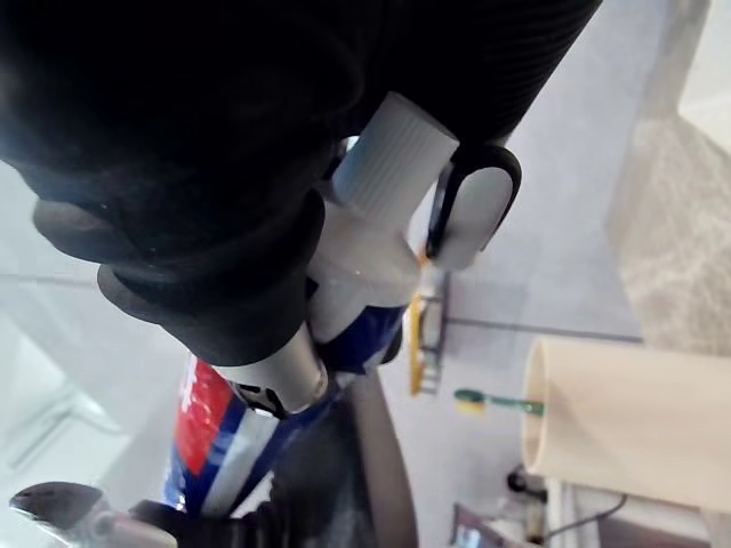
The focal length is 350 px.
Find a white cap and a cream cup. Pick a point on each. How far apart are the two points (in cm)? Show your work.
White cap: at (383, 188), depth: about 8.5 cm
Cream cup: at (634, 426), depth: about 18.4 cm
Offset in the image plane: about 17.2 cm
Depth offset = 18.4 - 8.5 = 9.9 cm
Straight-line distance = sqrt(offset in the image plane^2 + depth offset^2) = sqrt(17.2^2 + 9.9^2) = 19.8 cm
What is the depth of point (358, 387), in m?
0.133
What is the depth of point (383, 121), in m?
0.078
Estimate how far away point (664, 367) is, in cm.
19.1
